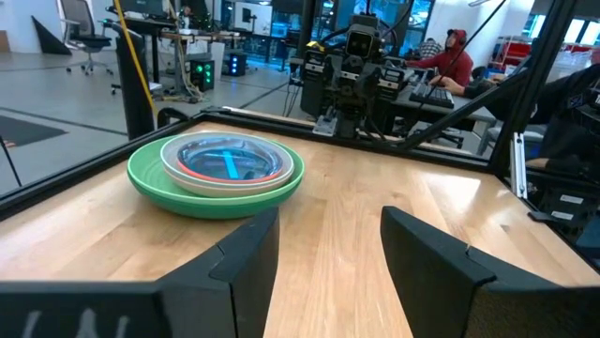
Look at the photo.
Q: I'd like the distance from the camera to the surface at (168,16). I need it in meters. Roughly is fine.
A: Somewhere near 4.00 m.
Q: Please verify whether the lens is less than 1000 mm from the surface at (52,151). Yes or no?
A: No
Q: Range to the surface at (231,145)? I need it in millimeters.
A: Estimated at 512 mm.
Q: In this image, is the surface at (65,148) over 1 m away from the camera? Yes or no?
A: Yes
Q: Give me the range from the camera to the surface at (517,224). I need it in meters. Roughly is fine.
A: Around 0.51 m.
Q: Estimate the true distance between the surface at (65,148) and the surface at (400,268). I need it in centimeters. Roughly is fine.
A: Estimated: 310 cm.
